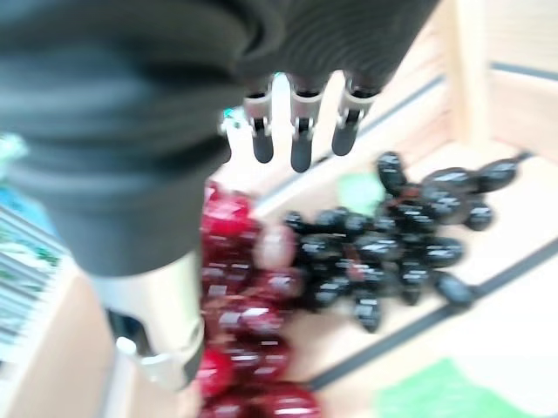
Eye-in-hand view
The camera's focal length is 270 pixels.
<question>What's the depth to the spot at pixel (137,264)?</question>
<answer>6.3 cm</answer>
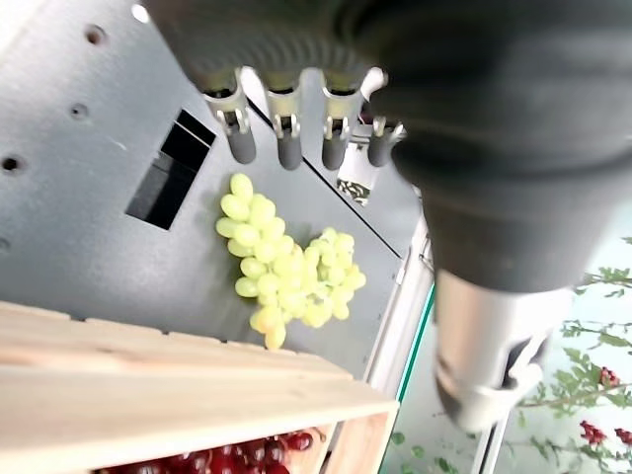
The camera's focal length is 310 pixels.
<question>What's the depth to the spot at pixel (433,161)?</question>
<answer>5.9 cm</answer>
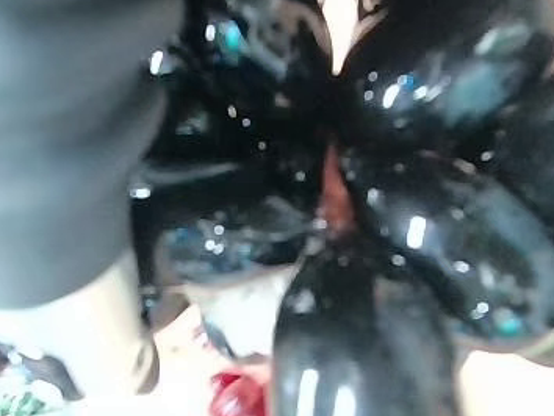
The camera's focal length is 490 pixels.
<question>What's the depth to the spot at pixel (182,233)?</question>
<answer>7.7 cm</answer>
